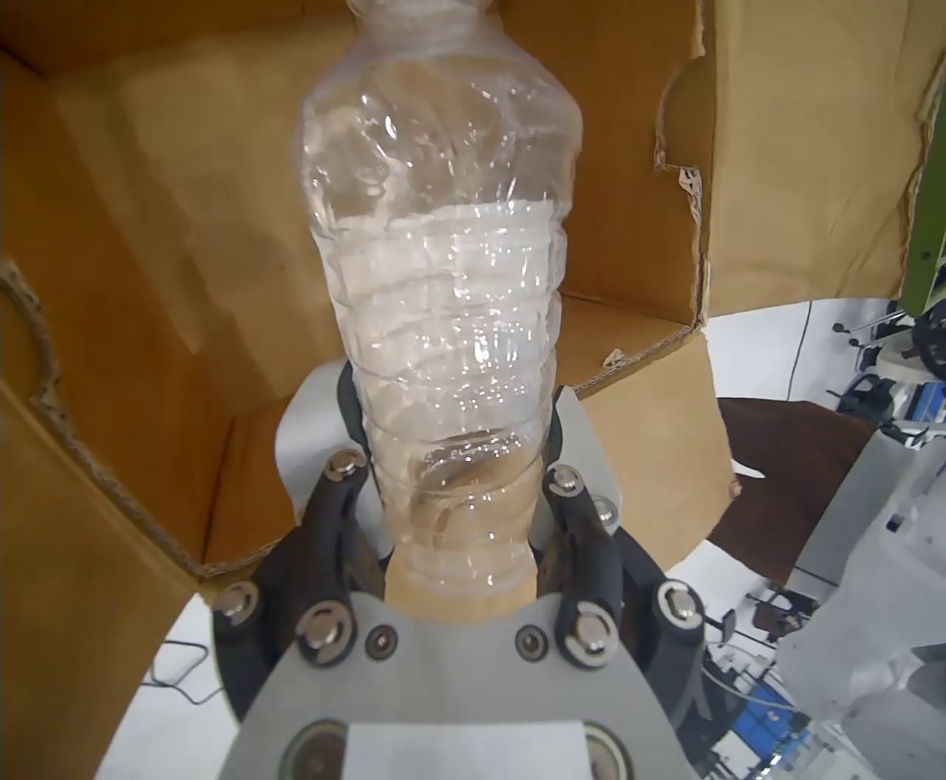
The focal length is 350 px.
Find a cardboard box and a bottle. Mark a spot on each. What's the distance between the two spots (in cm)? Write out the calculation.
Cardboard box: pixel (165, 309), depth: about 21.8 cm
Bottle: pixel (441, 145), depth: about 7.1 cm
Difference across the image: about 18.6 cm
Depth difference = 21.8 - 7.1 = 14.7 cm
Straight-line distance = sqrt(difference across the image^2 + depth difference^2) = sqrt(18.6^2 + 14.7^2) = 23.7 cm
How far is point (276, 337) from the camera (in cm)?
25.4
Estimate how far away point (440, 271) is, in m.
0.080
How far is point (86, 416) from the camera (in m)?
0.117
